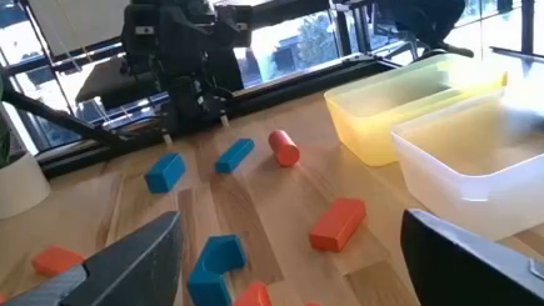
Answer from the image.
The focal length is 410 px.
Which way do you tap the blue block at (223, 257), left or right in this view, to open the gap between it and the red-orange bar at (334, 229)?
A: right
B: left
B
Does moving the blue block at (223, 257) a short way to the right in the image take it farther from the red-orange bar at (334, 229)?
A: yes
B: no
B
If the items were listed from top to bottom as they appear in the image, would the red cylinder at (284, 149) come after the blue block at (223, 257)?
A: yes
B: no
B
